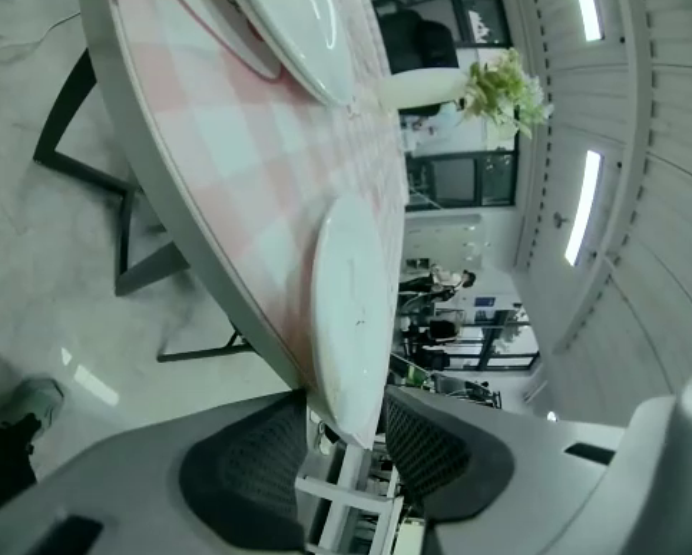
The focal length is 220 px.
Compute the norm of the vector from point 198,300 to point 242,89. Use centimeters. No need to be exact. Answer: 94
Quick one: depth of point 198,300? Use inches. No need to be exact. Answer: 31
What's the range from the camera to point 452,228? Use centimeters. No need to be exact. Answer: 310
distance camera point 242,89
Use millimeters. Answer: 70
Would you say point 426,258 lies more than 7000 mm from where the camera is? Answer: no
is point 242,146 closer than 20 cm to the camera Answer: yes
